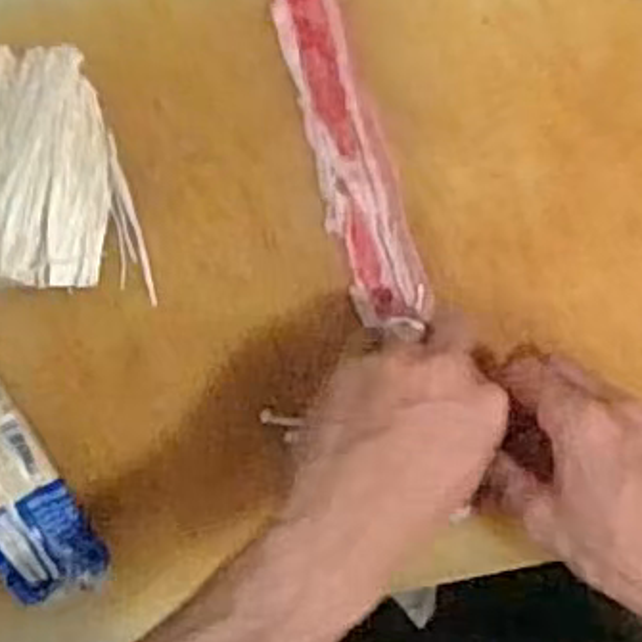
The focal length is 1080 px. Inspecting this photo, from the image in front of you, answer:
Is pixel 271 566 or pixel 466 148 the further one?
pixel 466 148

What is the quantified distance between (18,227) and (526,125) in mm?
277

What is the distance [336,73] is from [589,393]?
0.218m

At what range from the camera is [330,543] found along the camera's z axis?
42.6cm

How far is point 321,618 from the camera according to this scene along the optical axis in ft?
1.381

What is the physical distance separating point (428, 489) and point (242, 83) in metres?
0.264

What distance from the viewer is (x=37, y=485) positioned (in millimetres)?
562

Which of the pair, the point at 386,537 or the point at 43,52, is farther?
the point at 43,52

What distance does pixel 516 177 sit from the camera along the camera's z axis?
1.955 ft

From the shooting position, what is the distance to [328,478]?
44.2 centimetres

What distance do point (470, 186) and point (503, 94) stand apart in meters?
0.053

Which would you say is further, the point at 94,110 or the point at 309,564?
the point at 94,110

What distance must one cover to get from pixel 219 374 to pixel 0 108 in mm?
184

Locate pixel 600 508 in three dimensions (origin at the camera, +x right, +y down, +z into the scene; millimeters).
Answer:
(125, 84, 494)

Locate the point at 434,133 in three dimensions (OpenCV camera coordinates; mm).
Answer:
(61, -102, 595)

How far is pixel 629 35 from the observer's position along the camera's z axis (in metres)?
0.598

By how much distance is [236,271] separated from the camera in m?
0.595

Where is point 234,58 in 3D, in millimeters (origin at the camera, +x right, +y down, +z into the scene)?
(-47, -144, 594)

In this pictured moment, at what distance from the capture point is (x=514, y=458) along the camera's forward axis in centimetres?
53.7

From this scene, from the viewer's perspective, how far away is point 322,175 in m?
0.592
